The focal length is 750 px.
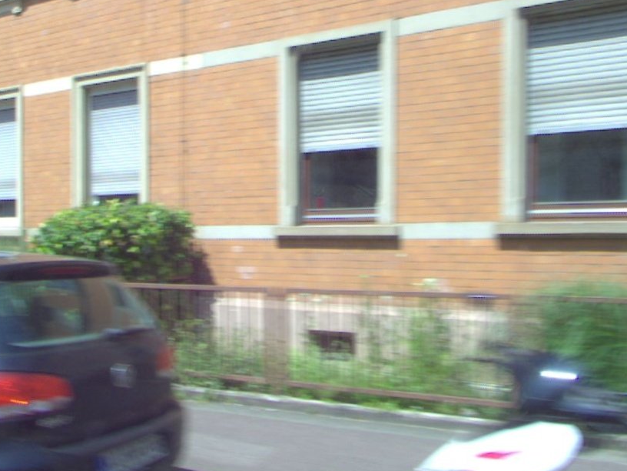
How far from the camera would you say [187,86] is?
904cm

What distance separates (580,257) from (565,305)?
158 cm

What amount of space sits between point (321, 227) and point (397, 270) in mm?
1011

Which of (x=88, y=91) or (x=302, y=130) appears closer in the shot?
(x=302, y=130)

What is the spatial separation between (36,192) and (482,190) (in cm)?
620

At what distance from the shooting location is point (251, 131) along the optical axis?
857 cm

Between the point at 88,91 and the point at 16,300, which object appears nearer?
the point at 16,300

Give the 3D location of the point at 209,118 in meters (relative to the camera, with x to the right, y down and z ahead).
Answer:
(-1.25, -1.34, 8.92)

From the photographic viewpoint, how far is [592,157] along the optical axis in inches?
463

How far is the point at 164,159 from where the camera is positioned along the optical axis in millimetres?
9256

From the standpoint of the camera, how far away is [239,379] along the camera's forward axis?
260 inches

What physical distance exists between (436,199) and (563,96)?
4.67ft

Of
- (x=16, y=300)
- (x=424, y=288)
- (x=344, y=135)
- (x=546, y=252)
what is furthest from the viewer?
(x=344, y=135)

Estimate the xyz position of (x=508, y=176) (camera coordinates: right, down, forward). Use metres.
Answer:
(1.77, -0.52, 7.23)

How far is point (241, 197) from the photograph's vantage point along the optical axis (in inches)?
341

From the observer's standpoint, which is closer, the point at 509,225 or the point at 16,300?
the point at 16,300

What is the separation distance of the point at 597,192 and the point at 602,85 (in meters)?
4.97

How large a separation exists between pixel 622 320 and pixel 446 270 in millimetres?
2214

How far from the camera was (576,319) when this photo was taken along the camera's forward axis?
571cm

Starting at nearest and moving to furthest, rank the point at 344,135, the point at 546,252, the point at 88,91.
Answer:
the point at 546,252 → the point at 344,135 → the point at 88,91

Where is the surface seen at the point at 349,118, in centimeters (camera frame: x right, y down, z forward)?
(36, -120, 819)

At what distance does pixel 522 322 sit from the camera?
578 centimetres

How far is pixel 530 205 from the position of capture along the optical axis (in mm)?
7309
